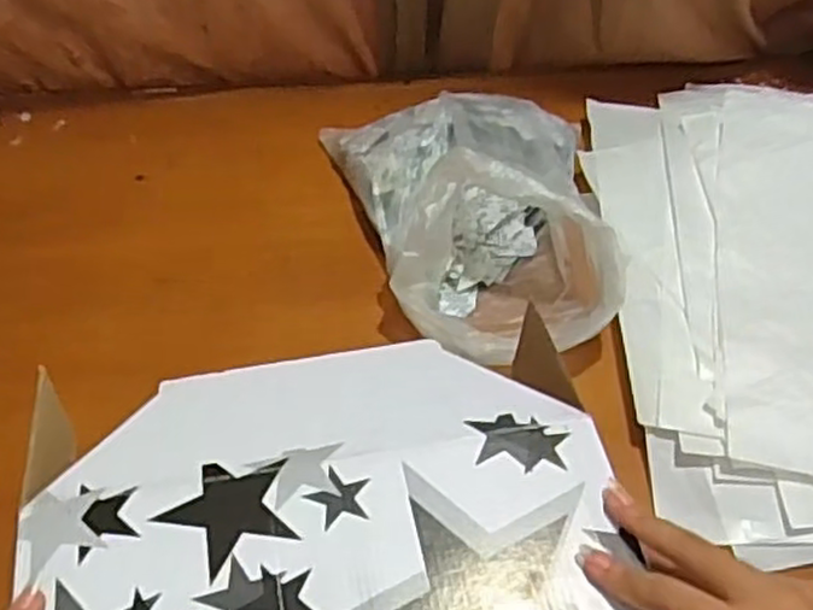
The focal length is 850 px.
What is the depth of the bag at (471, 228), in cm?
65.7
